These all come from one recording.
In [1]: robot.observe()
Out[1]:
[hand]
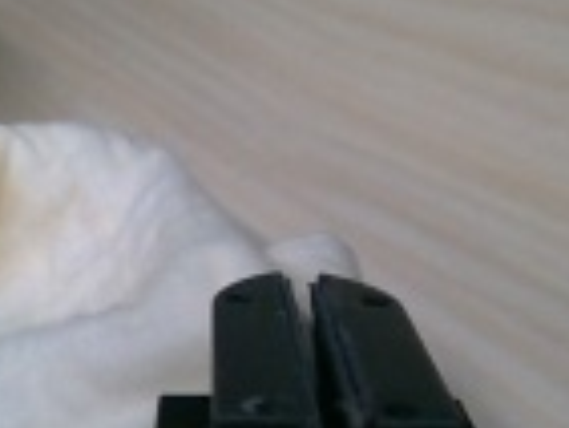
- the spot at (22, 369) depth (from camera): 121 millimetres
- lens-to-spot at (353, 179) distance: 191 millimetres
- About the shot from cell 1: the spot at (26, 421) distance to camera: 117 millimetres
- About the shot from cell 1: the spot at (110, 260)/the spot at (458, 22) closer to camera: the spot at (110, 260)
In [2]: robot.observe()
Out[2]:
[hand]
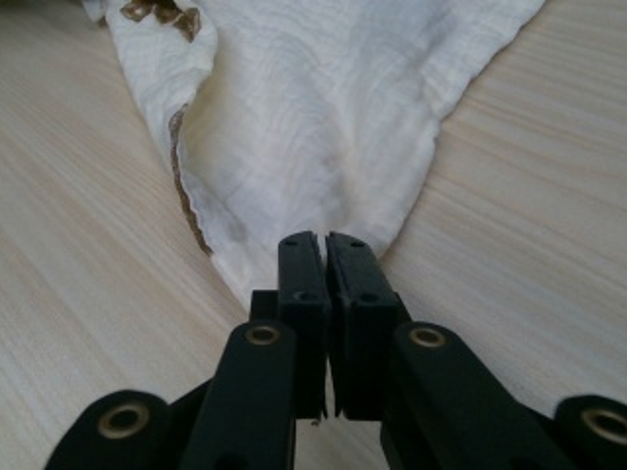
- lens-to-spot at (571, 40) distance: 190 millimetres
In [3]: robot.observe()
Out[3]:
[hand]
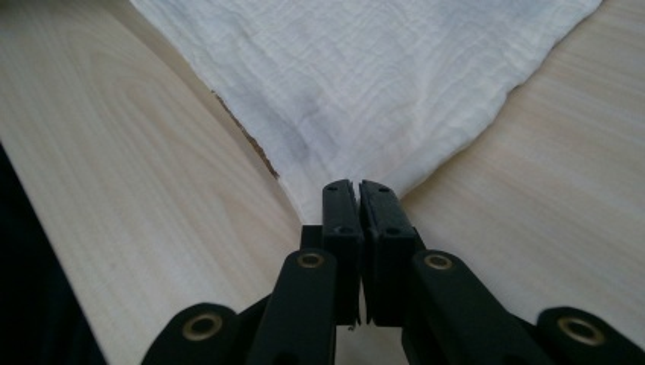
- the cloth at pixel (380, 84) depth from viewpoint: 163 millimetres
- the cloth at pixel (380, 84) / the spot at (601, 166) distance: 96 millimetres
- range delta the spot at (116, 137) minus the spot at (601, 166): 47 millimetres
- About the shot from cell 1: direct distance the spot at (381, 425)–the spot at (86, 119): 153 millimetres
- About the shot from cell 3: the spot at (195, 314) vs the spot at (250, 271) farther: the spot at (250, 271)
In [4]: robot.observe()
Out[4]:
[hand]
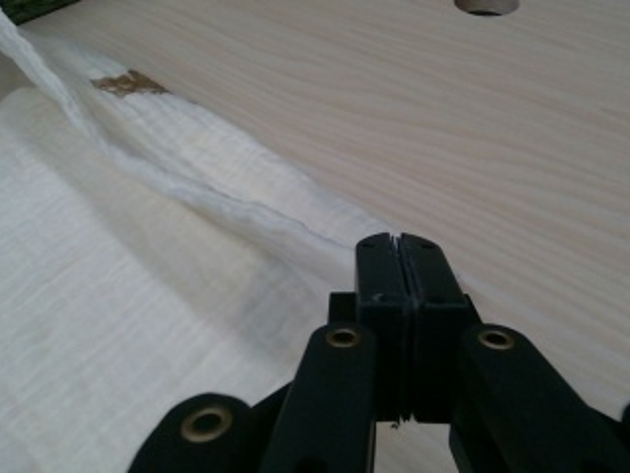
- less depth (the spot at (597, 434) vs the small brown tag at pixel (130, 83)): the spot at (597, 434)
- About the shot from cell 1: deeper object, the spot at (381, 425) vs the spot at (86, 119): the spot at (86, 119)
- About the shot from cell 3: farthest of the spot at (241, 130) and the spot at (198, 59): the spot at (198, 59)
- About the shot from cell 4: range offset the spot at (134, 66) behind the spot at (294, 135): 64 millimetres
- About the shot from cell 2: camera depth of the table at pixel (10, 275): 151 millimetres
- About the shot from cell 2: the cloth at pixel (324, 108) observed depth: 180 millimetres
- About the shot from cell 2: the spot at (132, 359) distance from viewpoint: 131 millimetres
